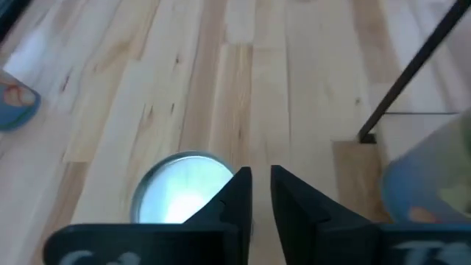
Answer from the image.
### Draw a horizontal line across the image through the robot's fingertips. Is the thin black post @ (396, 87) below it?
No

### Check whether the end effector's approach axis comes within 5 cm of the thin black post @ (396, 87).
No

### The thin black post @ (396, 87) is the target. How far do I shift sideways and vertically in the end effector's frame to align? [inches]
4.2 in to the right, 1.1 in up

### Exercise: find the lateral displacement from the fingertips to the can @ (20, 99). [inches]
10.8 in to the left

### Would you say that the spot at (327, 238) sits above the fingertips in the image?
No

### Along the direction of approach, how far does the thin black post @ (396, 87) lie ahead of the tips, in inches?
3.2 in

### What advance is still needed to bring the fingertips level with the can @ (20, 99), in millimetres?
185 mm

